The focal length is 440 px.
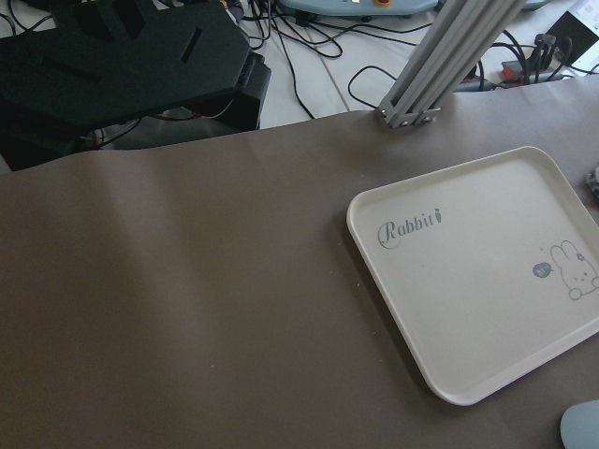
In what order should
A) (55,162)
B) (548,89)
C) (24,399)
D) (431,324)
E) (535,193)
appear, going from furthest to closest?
(548,89) > (535,193) > (431,324) > (55,162) > (24,399)

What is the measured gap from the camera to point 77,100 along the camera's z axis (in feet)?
1.364

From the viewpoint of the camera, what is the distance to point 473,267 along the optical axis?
0.461 metres

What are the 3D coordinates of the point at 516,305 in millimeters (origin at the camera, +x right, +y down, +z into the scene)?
(228, 83, 459)

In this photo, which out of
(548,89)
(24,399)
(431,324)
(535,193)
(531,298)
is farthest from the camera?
(548,89)

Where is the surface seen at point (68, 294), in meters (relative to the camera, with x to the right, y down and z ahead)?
(-0.185, 0.054, 0.348)

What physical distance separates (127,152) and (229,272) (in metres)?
0.146

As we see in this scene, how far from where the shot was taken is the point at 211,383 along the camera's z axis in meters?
0.353

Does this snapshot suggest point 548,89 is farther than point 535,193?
Yes

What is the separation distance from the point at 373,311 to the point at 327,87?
0.357 metres

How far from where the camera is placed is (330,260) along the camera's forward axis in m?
0.420

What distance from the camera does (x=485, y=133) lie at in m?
0.534

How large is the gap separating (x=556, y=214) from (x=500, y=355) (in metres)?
0.200

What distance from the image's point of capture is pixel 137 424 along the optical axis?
32.9 centimetres

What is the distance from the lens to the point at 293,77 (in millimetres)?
609

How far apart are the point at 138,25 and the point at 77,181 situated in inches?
6.89

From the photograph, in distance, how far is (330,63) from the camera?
0.651 meters

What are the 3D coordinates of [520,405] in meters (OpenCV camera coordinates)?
(0.215, 0.174, 0.422)

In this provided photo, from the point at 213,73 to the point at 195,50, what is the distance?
1.30 inches

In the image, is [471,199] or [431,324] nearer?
[431,324]

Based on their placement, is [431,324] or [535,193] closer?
[431,324]

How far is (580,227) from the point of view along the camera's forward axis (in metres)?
0.524

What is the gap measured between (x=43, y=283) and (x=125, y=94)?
0.187 metres
